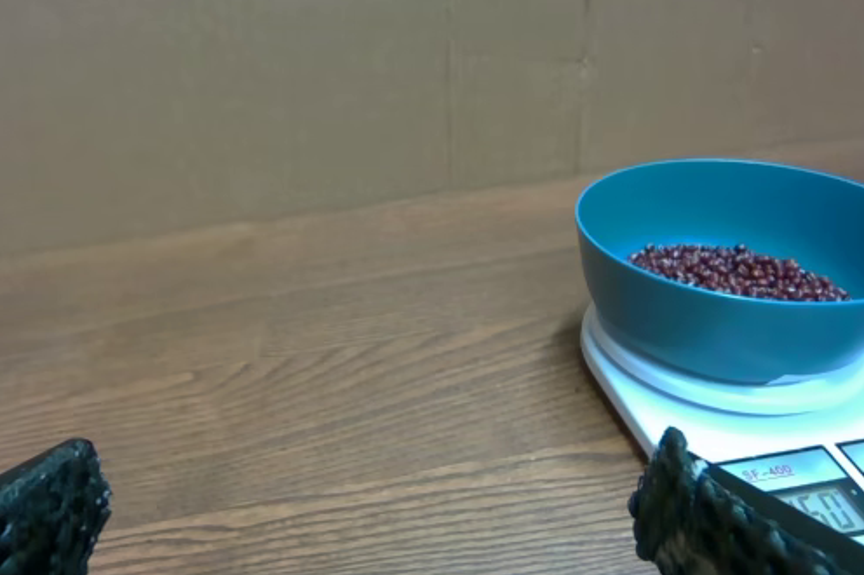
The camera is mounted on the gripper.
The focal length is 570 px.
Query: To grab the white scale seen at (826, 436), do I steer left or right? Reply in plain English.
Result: For the white scale, it's right.
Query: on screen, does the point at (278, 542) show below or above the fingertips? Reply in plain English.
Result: The point at (278, 542) appears below the fingertips in the 2D image.
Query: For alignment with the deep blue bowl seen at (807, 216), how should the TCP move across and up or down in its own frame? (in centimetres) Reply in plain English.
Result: To line the gripper up with the deep blue bowl seen at (807, 216) in its own frame, it should move 25.9 cm right and 4.8 cm down.
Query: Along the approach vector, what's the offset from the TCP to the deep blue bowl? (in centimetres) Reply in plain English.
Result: Approximately 25.1 cm.
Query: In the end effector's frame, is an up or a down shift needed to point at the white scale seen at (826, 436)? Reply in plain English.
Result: In the end effector's frame, pointing straight at the white scale seen at (826, 436) requires the gripper to move down.
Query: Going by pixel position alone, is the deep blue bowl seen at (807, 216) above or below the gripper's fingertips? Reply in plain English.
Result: In the image, the deep blue bowl seen at (807, 216) is above the gripper's fingertips.
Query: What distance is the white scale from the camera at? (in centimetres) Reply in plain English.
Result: It's about 27.1 cm away.
